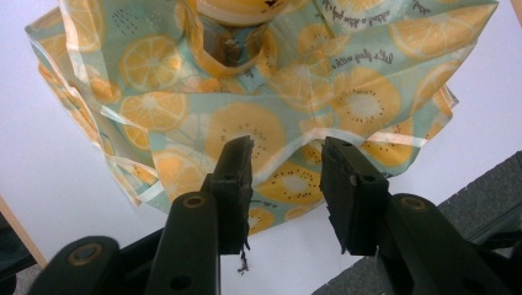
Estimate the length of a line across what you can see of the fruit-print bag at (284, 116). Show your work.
Physical size ≈ 28.7 cm
Edges: (72, 116), (451, 116)
Size in the image = 451 − 72 = 379 px
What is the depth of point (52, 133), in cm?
20.9
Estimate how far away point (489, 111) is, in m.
0.278
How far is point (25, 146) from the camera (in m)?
0.207
